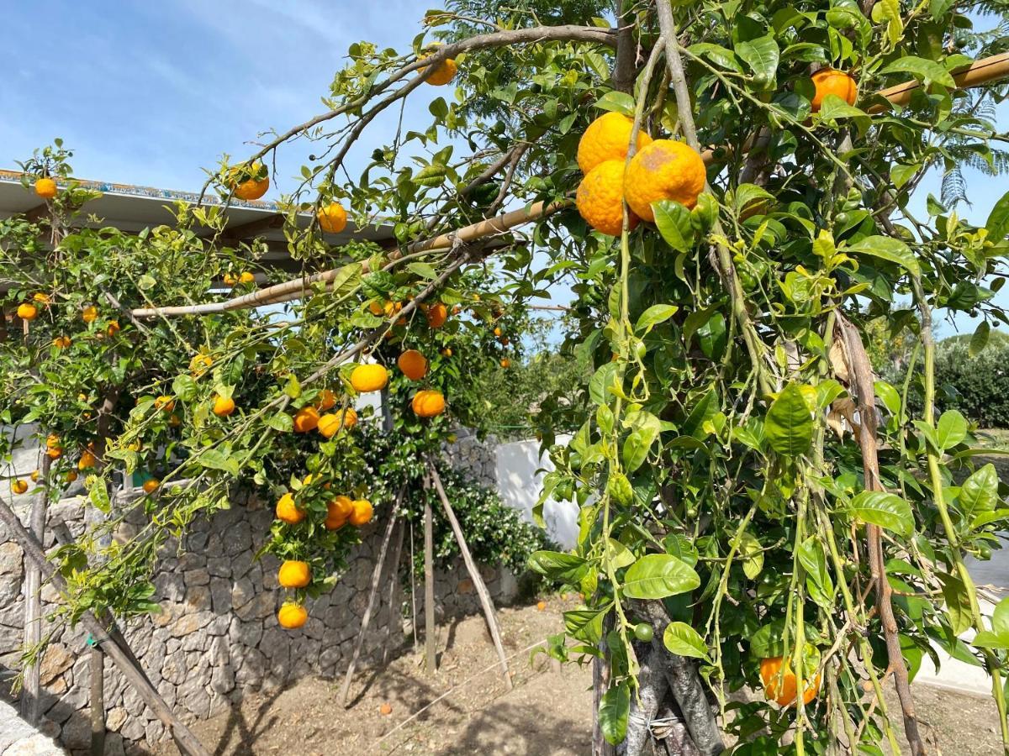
The camera is separated from the ripe orange fruit @ (664,176) by 29.4 inches.
Seen from the camera, the green leaf @ (659,578) lies at a depth of 26.0 inches.
The ripe orange fruit @ (664,176) and the green leaf @ (659,578) are 15.6 inches apart.
The estimated length of the green leaf @ (659,578) is 2.6 inches.
In reality, the green leaf @ (659,578) is 1.6 inches wide.
The ripe orange fruit @ (664,176) has a width of 3.0 inches.
